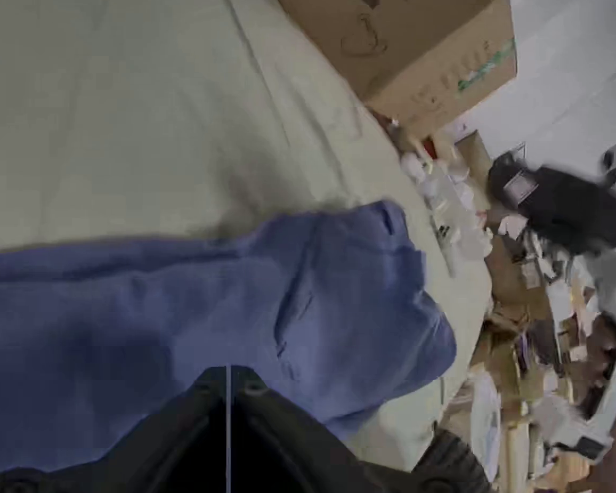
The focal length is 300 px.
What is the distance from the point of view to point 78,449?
0.259 feet

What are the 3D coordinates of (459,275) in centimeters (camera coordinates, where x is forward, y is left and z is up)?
(63.7, -34.1, -6.3)

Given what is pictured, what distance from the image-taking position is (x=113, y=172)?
0.149 m

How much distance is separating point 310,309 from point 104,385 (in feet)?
0.438

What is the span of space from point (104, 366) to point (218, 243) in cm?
9.8

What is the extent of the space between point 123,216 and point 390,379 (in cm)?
21.5

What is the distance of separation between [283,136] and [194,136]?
120mm

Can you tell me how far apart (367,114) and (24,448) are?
74.9 centimetres

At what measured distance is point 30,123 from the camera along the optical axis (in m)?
0.116

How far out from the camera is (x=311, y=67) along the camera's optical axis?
53.9 cm

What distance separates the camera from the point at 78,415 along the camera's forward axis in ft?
0.280

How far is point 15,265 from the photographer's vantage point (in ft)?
0.287

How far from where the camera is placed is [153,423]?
2.47 inches

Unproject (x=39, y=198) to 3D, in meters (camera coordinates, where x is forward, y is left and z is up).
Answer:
(0.109, 0.133, 0.025)

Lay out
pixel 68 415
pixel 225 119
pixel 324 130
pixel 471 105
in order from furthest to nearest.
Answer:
pixel 471 105
pixel 324 130
pixel 225 119
pixel 68 415

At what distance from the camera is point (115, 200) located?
5.66 inches

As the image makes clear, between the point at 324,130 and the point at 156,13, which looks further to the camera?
the point at 324,130

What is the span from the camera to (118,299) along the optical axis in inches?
4.67

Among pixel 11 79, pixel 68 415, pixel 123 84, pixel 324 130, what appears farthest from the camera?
pixel 324 130

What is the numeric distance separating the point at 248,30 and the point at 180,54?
236mm

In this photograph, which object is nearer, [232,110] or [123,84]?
[123,84]

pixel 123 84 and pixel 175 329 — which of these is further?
pixel 123 84

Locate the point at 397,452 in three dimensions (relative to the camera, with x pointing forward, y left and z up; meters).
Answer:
(0.246, -0.098, -0.193)
